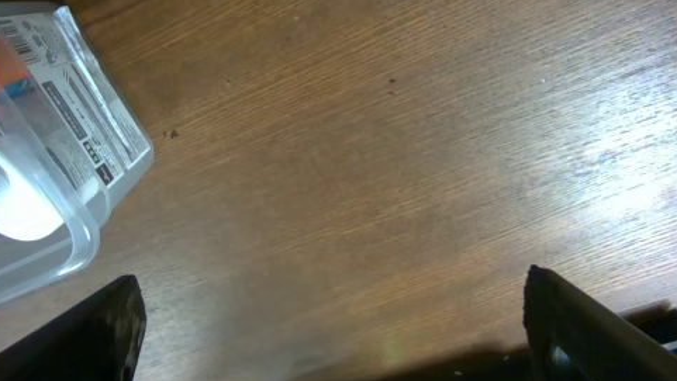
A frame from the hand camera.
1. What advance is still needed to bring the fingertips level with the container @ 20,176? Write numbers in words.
Three inches.
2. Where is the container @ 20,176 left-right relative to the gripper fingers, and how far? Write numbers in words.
Left by five inches.
